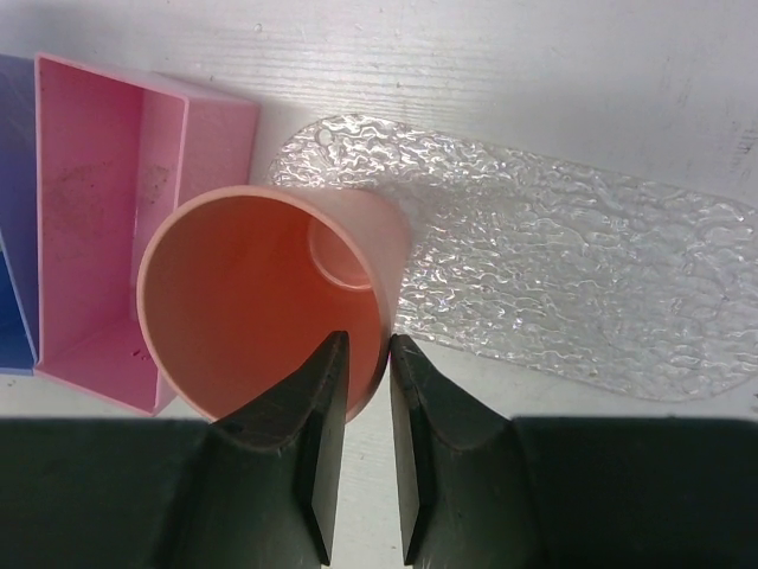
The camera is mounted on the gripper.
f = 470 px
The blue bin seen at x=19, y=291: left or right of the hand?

left

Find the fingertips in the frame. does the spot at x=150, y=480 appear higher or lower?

lower

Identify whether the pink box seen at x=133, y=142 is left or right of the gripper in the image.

left

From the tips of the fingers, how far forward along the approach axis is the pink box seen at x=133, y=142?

15.2 centimeters

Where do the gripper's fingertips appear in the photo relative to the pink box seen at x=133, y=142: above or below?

below

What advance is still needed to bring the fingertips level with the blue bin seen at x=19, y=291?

7.1 centimeters

